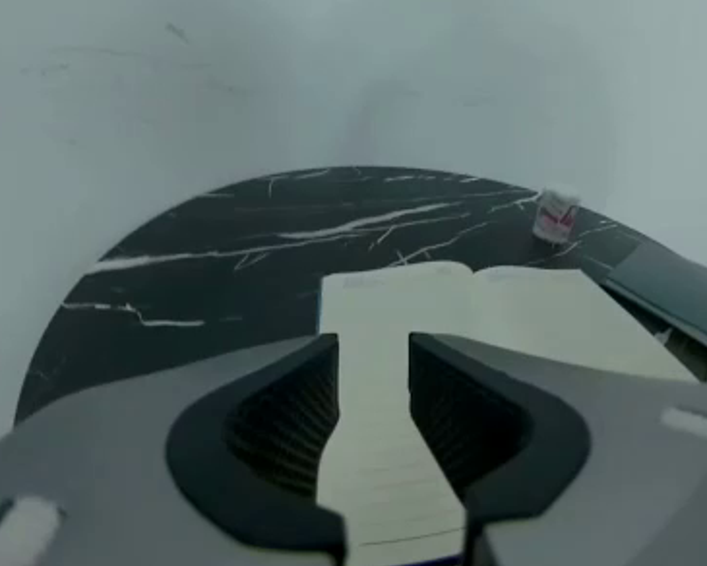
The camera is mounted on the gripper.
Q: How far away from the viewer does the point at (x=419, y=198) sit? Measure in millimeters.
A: Roughly 466 millimeters.
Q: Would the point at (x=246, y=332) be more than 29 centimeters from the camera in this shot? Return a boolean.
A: False
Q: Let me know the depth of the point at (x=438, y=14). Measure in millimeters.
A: Roughly 424 millimeters.
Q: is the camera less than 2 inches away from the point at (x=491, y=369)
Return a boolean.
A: False
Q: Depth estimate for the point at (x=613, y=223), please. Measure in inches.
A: Roughly 16.5 inches.
